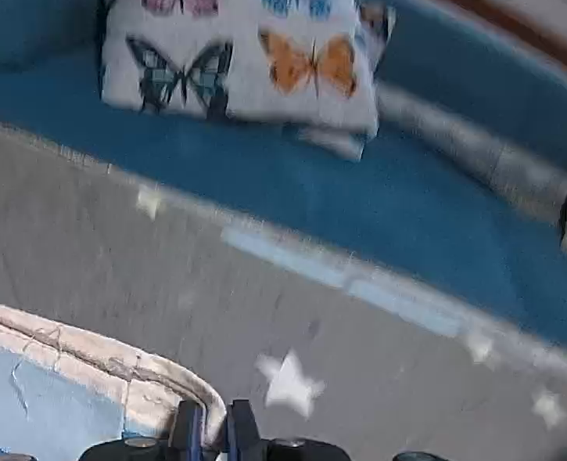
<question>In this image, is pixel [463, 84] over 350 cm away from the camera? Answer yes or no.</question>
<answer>no</answer>
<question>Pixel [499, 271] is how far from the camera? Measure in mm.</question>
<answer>1175 mm</answer>
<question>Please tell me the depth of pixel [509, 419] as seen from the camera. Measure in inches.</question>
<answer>10.7 in</answer>
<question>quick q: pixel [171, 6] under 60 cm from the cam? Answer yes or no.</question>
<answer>no</answer>
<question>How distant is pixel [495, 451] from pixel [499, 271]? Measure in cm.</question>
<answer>99.4 cm</answer>
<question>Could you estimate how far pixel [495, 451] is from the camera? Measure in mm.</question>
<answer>248 mm</answer>
